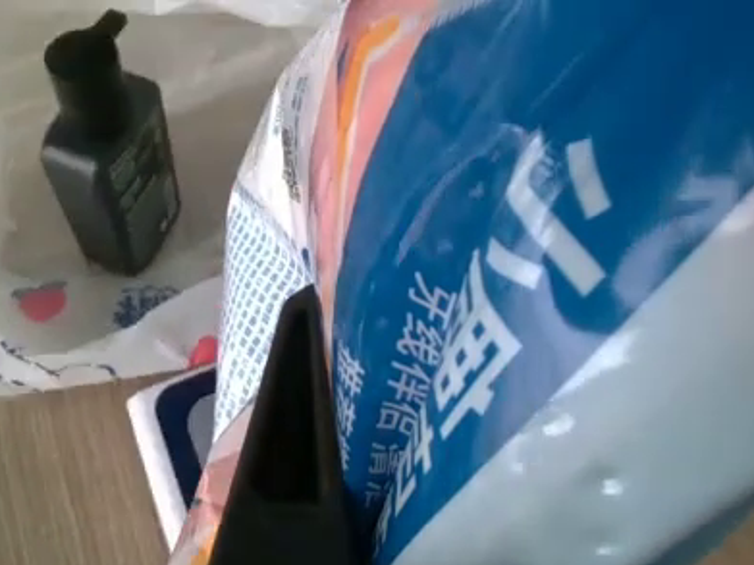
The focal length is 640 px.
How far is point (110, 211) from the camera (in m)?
0.312
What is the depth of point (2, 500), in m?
0.318
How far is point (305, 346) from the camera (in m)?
0.092
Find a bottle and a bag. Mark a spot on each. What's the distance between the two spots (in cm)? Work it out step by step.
Bottle: pixel (108, 164), depth: about 29.2 cm
Bag: pixel (14, 319), depth: about 34.3 cm
Offset in the image plane: about 9.6 cm
Depth offset = 34.3 - 29.2 = 5.1 cm
Straight-line distance = sqrt(offset in the image plane^2 + depth offset^2) = sqrt(9.6^2 + 5.1^2) = 10.9 cm
